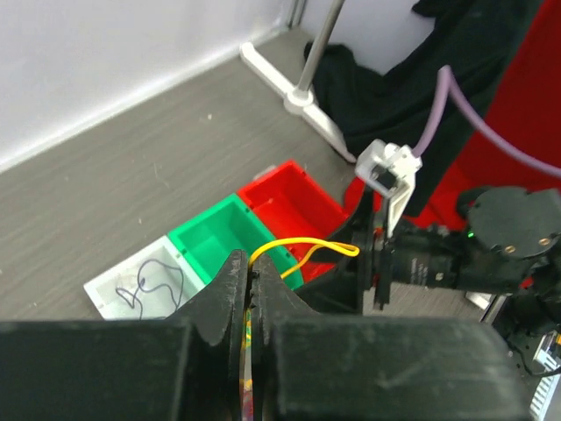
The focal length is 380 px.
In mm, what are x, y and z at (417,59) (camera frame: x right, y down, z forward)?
(249, -276, 709)

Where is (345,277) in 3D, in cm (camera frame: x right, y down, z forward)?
(5.8, 6.0, 34.6)

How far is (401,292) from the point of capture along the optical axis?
633 millimetres

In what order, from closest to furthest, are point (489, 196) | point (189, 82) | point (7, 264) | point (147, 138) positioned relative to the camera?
1. point (489, 196)
2. point (7, 264)
3. point (147, 138)
4. point (189, 82)

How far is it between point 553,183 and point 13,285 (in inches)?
30.40

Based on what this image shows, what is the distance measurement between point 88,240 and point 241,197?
0.791 ft

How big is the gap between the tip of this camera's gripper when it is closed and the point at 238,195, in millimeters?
423

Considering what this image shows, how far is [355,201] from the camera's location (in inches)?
27.12

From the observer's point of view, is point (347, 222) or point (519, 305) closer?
point (347, 222)

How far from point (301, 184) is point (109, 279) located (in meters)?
0.33

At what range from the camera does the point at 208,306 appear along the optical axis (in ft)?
0.29

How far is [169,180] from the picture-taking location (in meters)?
0.64

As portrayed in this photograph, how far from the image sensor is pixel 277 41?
913 mm

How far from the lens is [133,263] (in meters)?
0.48

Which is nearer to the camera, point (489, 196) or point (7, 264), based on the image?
point (489, 196)

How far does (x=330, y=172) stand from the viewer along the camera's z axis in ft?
2.40

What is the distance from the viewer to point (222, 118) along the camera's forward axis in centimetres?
74.2

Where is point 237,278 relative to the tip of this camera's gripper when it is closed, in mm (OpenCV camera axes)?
(1, 1, -39)

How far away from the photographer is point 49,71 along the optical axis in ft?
1.80

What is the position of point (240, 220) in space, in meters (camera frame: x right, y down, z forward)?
(-0.061, 0.015, 0.568)

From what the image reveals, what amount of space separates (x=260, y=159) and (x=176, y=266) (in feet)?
0.97

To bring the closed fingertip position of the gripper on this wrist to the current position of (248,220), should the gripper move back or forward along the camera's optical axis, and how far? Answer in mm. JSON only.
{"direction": "forward", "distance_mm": 404}

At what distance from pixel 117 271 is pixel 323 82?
0.58 m

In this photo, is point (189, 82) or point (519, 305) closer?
point (519, 305)

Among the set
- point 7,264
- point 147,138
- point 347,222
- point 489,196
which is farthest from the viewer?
point 147,138

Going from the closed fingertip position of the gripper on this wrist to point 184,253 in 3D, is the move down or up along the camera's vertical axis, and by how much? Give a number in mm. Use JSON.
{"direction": "down", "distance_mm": 39}

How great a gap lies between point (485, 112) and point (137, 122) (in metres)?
0.56
